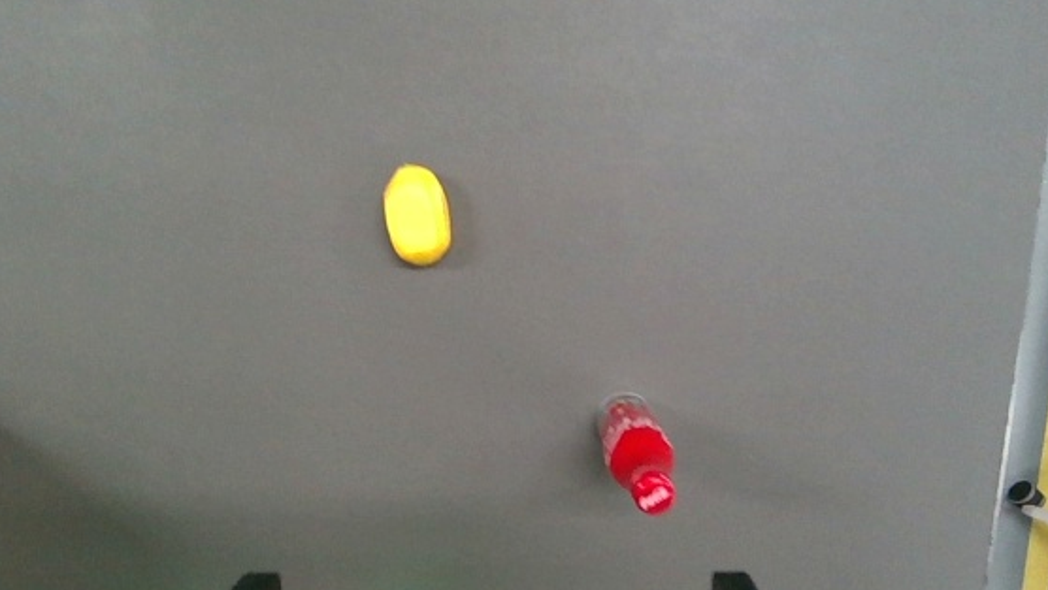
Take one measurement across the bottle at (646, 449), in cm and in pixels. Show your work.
Real size: about 5.0 cm
Edges: (609, 468), (668, 439)
Apparent size = sqrt((668 - 609)^2 + (468 - 439)^2) = 66 px
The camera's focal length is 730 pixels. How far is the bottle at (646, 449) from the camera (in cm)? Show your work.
Depth = focal length * real size / apparent size = 730 * 5.0 / 66 = 55.3 cm
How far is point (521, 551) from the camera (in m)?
0.69
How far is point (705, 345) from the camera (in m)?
0.66
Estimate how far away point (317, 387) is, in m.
0.66
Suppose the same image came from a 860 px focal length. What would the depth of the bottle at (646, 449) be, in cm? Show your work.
Depth = focal length * real size / apparent size = 860 * 5.0 / 66 = 65.2 cm
